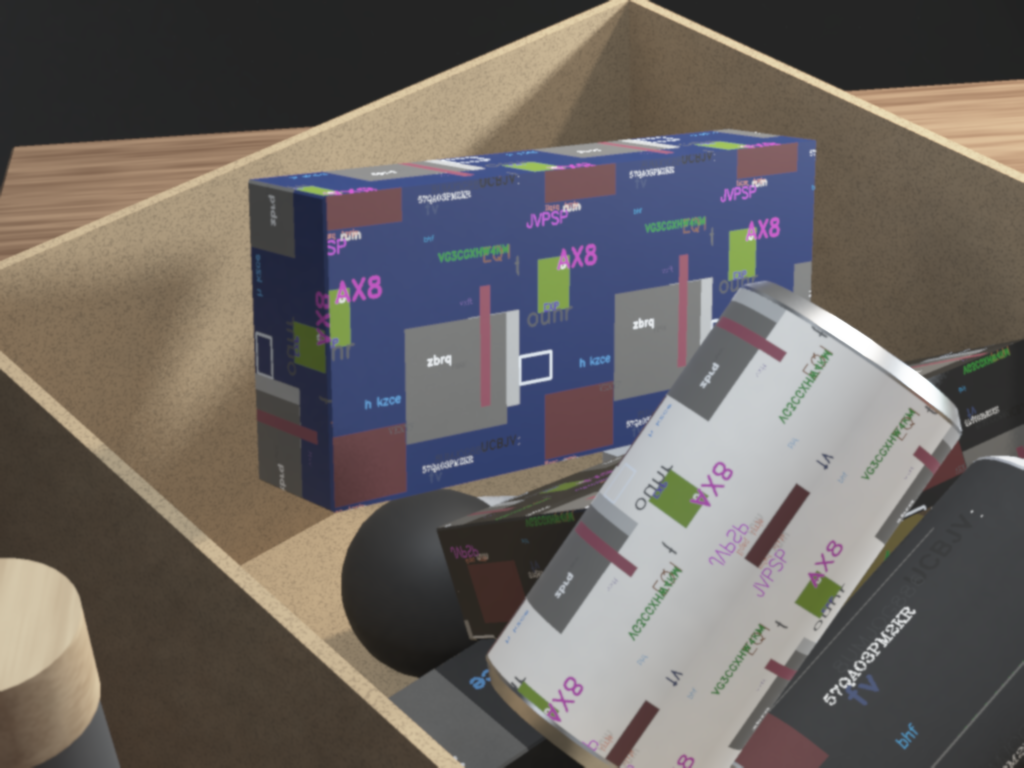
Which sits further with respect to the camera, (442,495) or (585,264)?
(442,495)

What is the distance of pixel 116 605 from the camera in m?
0.578

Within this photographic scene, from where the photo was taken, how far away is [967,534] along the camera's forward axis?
0.524 m

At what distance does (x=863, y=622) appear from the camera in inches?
20.59

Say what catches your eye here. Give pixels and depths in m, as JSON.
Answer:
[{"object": "can", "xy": [723, 540], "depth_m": 0.456}]

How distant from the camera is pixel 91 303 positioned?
640 mm

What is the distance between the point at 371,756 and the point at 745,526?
4.18 inches

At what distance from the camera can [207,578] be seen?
19.90 inches

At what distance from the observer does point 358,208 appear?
0.503 metres

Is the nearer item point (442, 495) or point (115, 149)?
point (442, 495)

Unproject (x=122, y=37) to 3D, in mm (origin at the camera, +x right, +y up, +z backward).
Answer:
(-605, 538, -3005)

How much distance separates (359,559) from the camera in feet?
2.163

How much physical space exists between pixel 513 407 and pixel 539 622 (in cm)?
9.2

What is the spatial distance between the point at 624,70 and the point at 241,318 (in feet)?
0.615

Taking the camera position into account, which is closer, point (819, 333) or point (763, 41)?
point (819, 333)

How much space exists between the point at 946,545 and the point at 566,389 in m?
0.116

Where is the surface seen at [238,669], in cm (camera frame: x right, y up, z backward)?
(-7.3, -7.6, -51.7)

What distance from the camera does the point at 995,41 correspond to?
287.8 cm
